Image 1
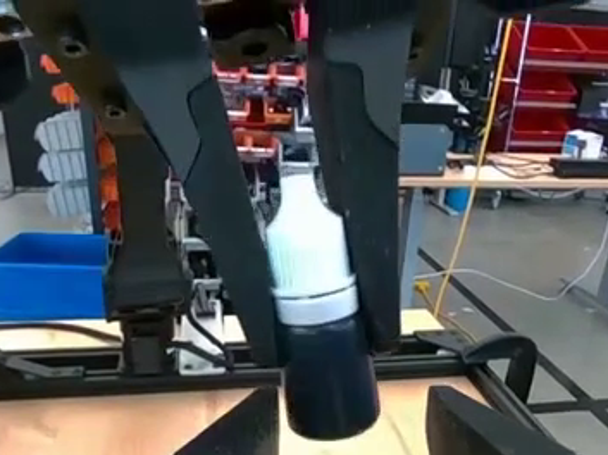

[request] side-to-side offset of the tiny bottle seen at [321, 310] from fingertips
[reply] About 0.6 cm to the left, I think.
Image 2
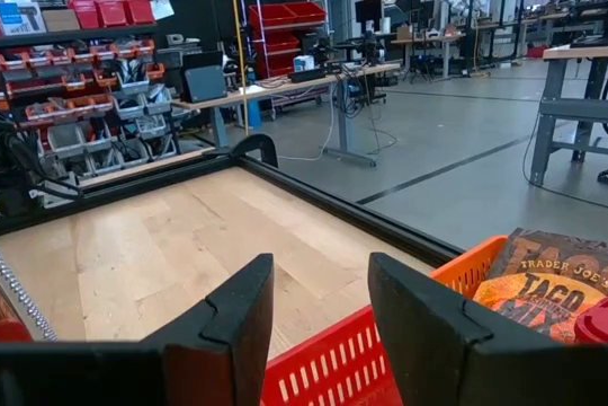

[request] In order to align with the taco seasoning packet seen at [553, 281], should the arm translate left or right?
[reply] Pretty sure it's right.
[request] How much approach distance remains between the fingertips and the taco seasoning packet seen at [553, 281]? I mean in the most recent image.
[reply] The taco seasoning packet seen at [553, 281]: 11.1 cm.
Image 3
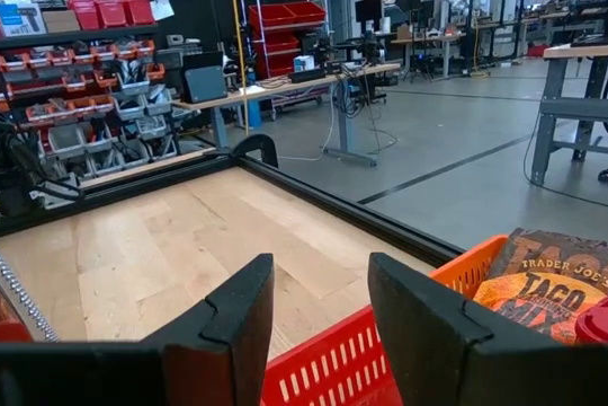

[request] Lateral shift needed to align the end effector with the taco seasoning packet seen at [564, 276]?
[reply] For the taco seasoning packet seen at [564, 276]: 17.3 cm to the right.
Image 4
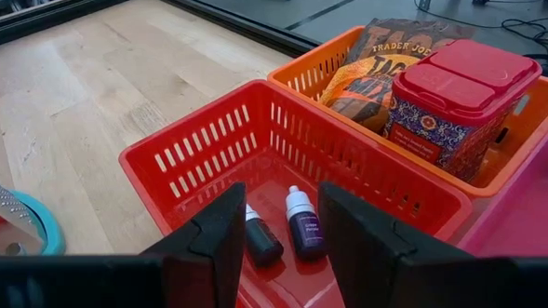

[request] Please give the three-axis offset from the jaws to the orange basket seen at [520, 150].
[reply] About 11.8 cm to the right, 0.2 cm up and 3.6 cm forward.
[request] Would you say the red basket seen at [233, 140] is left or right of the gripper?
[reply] Left, judging by the image.
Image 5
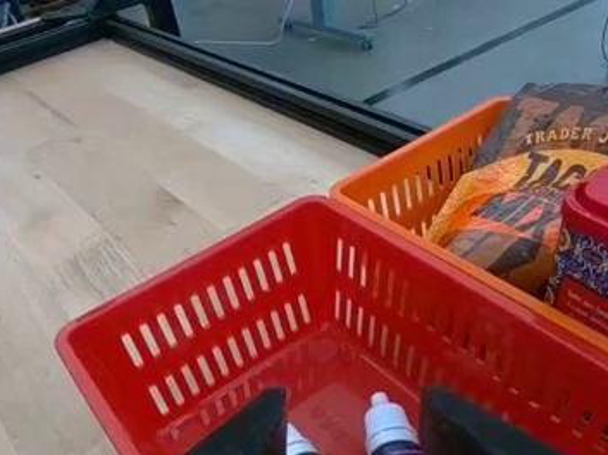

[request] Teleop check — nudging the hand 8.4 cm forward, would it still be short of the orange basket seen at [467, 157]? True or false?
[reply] true
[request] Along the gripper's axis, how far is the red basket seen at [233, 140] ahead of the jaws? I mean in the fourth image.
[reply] 11.3 cm from the fingertips.
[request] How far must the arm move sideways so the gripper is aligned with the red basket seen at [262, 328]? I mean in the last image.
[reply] Something like 2.5 cm to the left.
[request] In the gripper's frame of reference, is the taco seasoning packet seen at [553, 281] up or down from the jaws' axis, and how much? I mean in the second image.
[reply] Nudge it 7.6 cm down.
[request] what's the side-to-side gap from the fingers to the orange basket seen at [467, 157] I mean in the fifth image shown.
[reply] Maybe 6.7 cm to the right.
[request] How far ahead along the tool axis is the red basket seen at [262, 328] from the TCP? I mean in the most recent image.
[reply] It's 11.7 cm.
